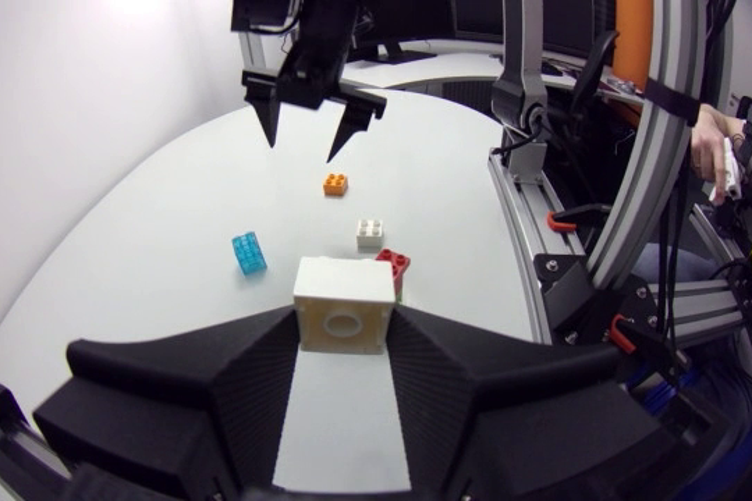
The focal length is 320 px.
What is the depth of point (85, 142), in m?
0.58
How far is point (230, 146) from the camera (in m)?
0.73
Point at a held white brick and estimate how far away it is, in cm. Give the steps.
Pixel: (344, 305)
Edges: (295, 303), (392, 308)
Span in the image = √((392 − 295)² + (308 − 303)²) = 97 px
True span ≈ 3.0 cm
Depth = focal length × true span / span in the image = 320 × 3.0 / 97 = 9.9 cm
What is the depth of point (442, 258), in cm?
37.2
